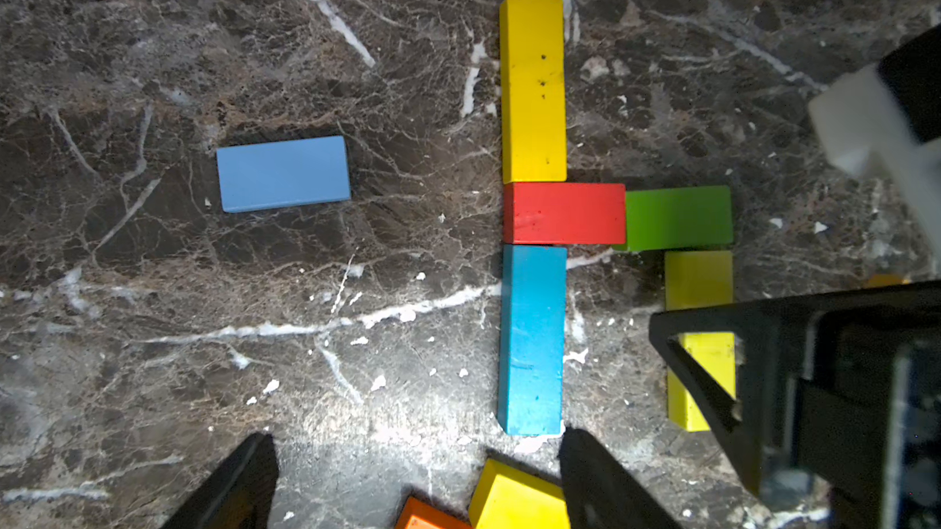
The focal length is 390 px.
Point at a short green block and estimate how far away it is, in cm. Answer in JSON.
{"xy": [676, 217], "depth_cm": 20.2}
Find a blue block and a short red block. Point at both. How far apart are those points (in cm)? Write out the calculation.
Blue block: at (293, 172), depth ≈ 18.6 cm
Short red block: at (554, 213), depth ≈ 19.6 cm
Difference across the image ≈ 13.0 cm
Depth difference = 19.6 − 18.6 = 1.0 cm
Straight-line distance = √(difference across the image² + depth difference²) = √(13.0² + 1.0²) = 13.0 cm
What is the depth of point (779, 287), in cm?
22.4
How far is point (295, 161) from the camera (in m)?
0.186
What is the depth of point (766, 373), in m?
0.123
